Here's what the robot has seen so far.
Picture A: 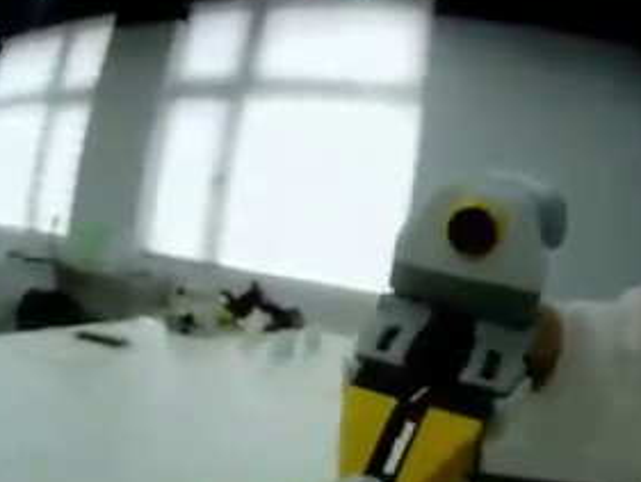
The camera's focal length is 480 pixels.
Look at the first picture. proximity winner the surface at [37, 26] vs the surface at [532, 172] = the surface at [532, 172]
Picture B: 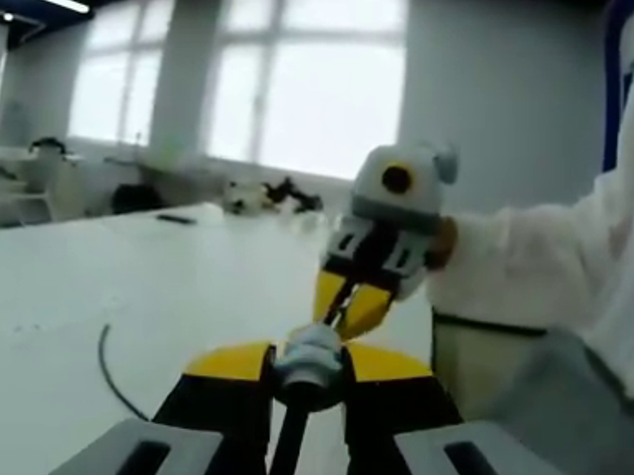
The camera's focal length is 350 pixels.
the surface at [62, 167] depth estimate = 246 cm
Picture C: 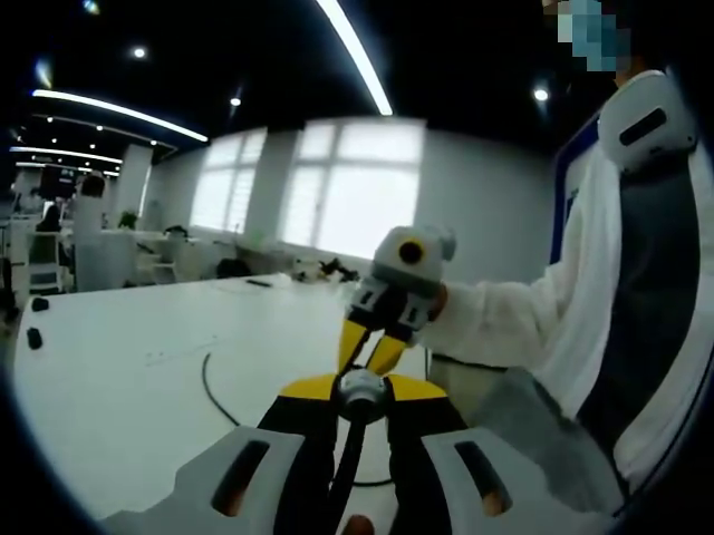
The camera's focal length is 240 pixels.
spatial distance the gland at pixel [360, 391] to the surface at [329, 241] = 271 cm
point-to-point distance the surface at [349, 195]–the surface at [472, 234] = 145 cm
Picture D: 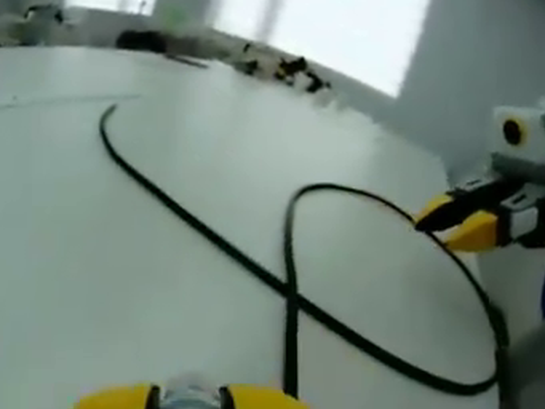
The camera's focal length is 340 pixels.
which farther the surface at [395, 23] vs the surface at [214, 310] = the surface at [395, 23]
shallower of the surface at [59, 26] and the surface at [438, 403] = the surface at [438, 403]
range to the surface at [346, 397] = 15 cm
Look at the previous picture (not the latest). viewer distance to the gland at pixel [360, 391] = 9 cm
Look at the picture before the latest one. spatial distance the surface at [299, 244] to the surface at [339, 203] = 71 cm
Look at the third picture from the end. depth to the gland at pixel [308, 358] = 10 cm
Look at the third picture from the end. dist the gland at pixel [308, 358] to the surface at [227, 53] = 313 cm
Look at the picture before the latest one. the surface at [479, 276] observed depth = 230 cm
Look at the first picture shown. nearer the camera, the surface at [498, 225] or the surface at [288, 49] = the surface at [498, 225]
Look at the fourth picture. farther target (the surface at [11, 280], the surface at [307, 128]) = the surface at [307, 128]
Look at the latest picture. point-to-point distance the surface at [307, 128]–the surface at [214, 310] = 62 cm
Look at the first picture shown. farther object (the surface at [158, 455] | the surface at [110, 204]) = the surface at [110, 204]
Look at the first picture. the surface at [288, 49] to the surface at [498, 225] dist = 286 cm
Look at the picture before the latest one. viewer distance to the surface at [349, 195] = 266 cm
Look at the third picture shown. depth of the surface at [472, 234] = 231 cm
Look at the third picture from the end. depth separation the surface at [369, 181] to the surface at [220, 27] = 237 cm
